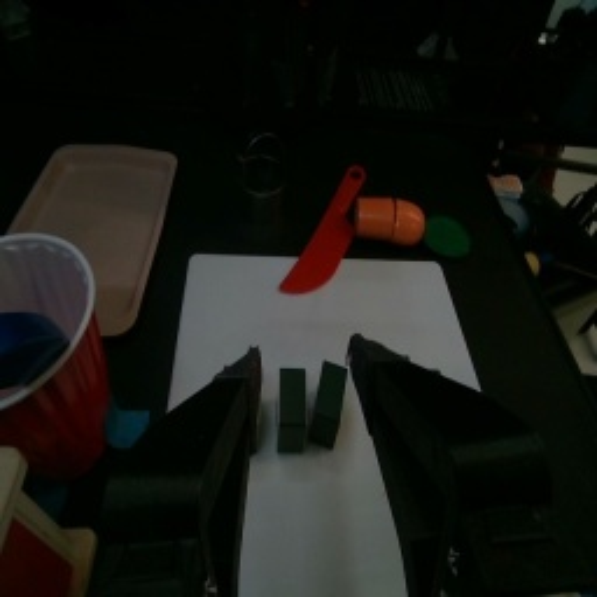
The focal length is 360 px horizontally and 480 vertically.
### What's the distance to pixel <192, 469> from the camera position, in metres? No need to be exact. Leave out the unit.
0.07

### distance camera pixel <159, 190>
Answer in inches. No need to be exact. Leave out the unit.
16

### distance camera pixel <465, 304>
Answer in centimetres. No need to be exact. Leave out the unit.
35

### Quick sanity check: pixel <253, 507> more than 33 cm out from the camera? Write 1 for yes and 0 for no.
0

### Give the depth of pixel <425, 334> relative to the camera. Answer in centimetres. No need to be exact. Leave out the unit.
33

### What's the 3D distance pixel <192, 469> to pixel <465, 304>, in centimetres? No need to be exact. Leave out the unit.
33

